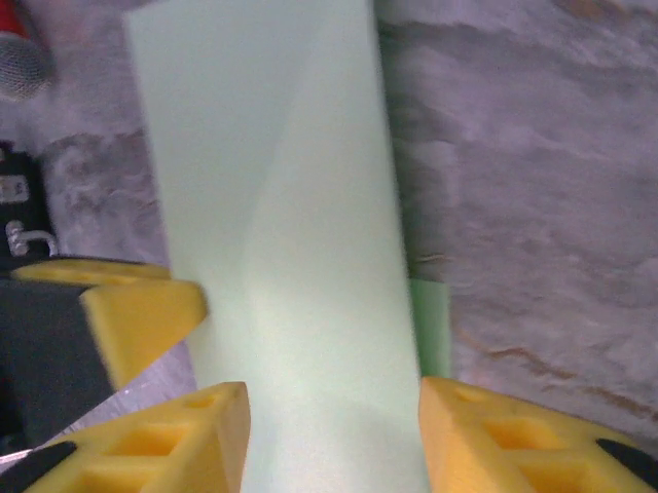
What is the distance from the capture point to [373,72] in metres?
0.106

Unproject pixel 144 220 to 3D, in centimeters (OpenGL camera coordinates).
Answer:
(-11.3, 1.6, -24.2)

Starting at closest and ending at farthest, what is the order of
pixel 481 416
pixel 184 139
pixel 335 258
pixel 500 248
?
1. pixel 481 416
2. pixel 500 248
3. pixel 335 258
4. pixel 184 139

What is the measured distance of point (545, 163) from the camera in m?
0.083

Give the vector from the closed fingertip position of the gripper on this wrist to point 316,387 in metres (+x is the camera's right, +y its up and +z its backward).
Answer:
(-0.006, -0.012, -0.041)

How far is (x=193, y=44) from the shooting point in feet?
0.446

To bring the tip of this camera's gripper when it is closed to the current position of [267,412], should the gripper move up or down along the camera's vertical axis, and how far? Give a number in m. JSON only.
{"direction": "down", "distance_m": 0.026}

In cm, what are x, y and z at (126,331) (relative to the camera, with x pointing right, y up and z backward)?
(-6.7, -2.8, -13.2)

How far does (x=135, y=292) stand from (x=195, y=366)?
0.163 feet

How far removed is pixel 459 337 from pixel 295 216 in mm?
60

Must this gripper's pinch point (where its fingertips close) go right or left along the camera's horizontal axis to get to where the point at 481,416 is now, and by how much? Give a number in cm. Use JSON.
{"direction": "right", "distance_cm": 2.6}

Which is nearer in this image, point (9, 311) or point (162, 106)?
point (9, 311)

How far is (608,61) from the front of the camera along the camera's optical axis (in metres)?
0.073

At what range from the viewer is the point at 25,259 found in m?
0.160

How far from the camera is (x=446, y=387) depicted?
84mm

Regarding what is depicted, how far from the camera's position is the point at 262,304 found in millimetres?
141

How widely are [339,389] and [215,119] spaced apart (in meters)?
0.099

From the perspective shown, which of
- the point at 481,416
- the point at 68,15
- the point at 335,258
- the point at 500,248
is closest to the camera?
the point at 481,416

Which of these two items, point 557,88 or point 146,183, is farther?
point 146,183

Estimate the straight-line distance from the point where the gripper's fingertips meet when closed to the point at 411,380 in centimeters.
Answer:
3.0

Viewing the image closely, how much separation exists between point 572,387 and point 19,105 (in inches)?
23.04

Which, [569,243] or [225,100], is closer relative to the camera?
[569,243]

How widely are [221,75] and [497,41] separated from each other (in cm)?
8.7

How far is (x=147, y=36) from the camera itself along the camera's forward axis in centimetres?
14.7

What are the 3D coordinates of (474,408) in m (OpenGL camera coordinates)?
(0.027, -0.030, -0.074)

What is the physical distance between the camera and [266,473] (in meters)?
0.157

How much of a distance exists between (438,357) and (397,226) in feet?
0.124
